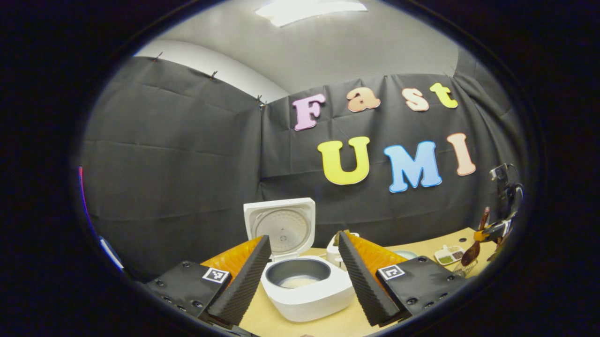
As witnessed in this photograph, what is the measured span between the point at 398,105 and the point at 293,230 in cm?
113.5

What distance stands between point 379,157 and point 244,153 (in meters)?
1.01

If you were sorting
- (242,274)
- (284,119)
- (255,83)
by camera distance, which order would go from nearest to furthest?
1. (242,274)
2. (284,119)
3. (255,83)

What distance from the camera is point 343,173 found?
951mm

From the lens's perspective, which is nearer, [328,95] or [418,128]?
[418,128]

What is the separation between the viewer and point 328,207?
3.133 feet

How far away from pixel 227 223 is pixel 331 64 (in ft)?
9.91

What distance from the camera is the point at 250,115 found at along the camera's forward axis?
131.5 cm

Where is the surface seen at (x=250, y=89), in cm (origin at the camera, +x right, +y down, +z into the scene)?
(-81.4, -148.8, 199.1)

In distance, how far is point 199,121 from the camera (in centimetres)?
81.5

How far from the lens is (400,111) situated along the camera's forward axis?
0.82m

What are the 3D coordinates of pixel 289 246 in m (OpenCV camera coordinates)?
(-0.043, 0.337, 0.512)

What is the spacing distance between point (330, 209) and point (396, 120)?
0.84m

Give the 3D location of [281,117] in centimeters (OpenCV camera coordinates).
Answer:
(-17.8, -56.0, 132.0)

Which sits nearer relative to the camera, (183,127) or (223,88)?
(183,127)

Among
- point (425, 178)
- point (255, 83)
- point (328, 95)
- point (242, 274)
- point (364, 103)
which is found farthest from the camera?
point (255, 83)

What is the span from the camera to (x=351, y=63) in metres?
1.92

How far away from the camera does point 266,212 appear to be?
1.527ft

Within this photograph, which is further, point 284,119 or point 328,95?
point 284,119

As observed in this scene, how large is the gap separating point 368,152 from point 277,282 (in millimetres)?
943

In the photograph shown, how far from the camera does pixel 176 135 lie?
65.5 centimetres

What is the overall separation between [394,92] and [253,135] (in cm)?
129.2

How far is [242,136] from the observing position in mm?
1173
